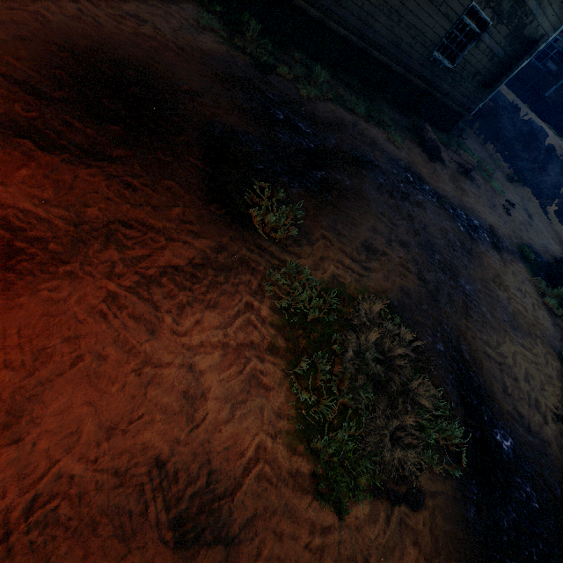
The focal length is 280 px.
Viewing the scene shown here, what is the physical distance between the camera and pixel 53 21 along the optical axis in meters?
3.95

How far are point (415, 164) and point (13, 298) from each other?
9.82m

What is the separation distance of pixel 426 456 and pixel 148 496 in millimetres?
2887

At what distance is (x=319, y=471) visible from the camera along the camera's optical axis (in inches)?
103

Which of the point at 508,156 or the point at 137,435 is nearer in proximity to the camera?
the point at 137,435

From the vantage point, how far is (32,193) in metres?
2.63

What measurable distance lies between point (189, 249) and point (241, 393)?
1.64m

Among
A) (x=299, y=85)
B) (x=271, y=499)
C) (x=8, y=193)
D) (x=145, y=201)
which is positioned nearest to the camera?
(x=271, y=499)

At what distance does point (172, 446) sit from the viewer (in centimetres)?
217

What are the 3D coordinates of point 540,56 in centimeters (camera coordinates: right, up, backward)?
(1813, 1573, -1970)

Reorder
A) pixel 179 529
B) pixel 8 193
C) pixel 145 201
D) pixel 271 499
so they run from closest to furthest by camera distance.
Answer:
pixel 179 529, pixel 271 499, pixel 8 193, pixel 145 201

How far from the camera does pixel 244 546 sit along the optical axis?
209cm

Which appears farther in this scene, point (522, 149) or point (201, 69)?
point (522, 149)

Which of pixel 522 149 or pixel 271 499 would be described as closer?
pixel 271 499

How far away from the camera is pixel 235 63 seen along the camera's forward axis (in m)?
6.14

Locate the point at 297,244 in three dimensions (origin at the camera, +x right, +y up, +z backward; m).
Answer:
(0.24, 0.53, -4.11)

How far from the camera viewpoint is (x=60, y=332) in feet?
7.18

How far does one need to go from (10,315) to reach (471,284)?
751 cm

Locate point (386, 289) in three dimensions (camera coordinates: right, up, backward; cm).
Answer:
(168, -13, -450)

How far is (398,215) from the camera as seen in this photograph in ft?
20.6

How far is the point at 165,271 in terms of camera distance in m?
2.88

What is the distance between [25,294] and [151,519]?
1918 mm

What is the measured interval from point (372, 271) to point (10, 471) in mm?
4499
